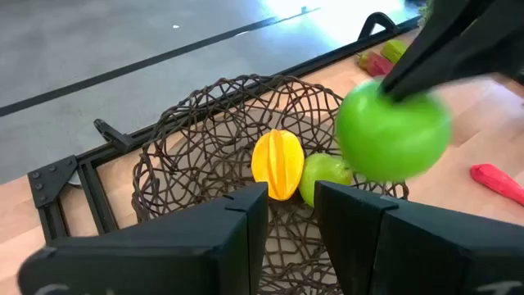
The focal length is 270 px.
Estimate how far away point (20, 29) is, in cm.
178.8
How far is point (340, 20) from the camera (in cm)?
233.2
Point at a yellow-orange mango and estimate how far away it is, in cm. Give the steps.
Position in the image: (278, 164)
Opposite edges: (251, 157), (302, 170)
Size in the image = √((302 − 251)² + (170 − 157)²) = 53 px
Real size ≈ 7.4 cm
Distance = focal length × real size ÷ size in the image = 270 × 7.4 ÷ 53 = 37.7 cm
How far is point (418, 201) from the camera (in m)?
0.427
